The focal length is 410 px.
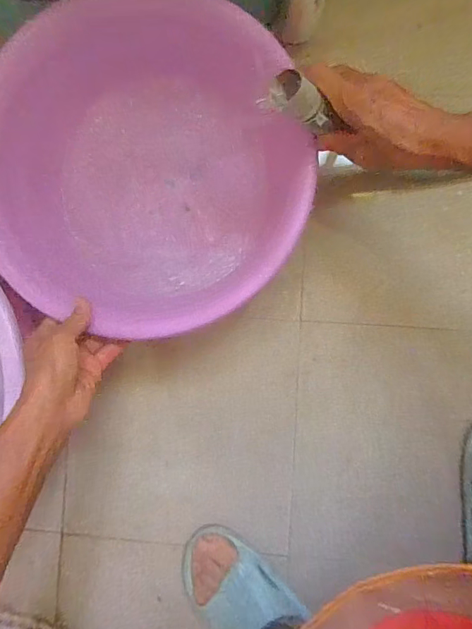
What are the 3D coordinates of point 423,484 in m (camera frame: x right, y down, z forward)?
(0.239, 0.213, 0.534)

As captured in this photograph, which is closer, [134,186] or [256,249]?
[256,249]

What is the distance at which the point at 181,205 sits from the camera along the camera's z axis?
54.0 centimetres

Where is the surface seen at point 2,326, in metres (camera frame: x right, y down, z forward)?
(-0.240, 0.011, 0.431)

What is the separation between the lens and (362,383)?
1.768 feet

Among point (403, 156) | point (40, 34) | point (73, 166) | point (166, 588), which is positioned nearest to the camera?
point (403, 156)

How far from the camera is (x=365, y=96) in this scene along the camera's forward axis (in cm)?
31.4

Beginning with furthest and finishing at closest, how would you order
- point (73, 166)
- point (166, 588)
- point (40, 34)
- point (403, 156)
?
point (166, 588) > point (73, 166) > point (40, 34) > point (403, 156)

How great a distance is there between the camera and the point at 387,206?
514mm

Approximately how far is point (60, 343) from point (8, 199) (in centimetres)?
21.4

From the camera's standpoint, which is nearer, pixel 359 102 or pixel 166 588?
pixel 359 102

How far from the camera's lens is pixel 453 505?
0.526 meters

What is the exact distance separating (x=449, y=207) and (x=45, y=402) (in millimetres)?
505

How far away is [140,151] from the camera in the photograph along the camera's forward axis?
0.523 meters

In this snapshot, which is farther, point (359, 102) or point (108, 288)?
point (108, 288)

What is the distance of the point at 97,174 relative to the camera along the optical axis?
52.5cm

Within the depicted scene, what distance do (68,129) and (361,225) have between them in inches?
15.34

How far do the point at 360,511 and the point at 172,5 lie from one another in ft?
2.130

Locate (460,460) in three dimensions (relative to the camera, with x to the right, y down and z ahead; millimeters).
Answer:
(282, 181, 523)

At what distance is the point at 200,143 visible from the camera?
0.514m

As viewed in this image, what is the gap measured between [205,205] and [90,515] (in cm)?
44.3

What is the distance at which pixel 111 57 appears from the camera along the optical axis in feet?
1.531

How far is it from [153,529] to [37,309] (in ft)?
1.085
